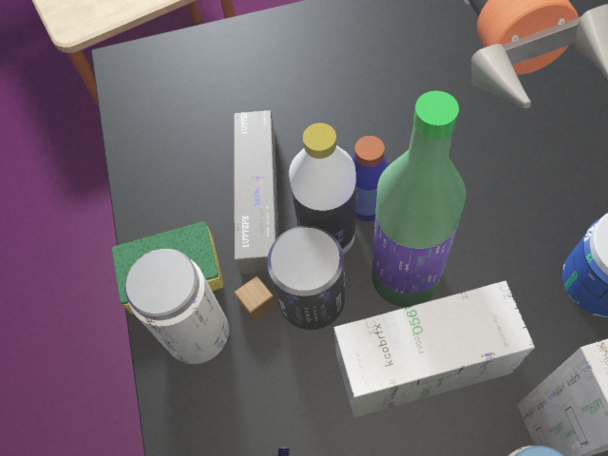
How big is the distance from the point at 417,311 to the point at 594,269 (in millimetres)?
183

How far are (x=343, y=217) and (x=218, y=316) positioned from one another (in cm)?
16.2

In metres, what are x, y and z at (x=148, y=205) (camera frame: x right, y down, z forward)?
(-0.189, -0.027, 0.772)

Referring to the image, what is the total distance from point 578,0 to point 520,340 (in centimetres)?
55.7

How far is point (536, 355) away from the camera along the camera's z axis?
0.655 m

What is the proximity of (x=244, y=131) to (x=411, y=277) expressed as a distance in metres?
0.283

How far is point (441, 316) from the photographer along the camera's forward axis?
0.583 metres

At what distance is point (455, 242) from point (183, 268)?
323 millimetres

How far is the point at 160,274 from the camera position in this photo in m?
0.561

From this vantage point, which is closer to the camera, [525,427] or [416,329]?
[416,329]

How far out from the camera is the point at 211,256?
27.29 inches

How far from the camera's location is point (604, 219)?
2.010 feet

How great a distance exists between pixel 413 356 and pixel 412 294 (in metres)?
0.102

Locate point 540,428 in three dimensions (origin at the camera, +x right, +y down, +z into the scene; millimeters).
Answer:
(221, 188, 586)

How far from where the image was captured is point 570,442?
20.58 inches

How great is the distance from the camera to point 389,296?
0.678 meters

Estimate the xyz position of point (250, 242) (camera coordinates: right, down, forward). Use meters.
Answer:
(-0.059, 0.016, 0.692)

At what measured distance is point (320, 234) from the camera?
61.5cm

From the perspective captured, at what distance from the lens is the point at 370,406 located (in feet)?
1.993
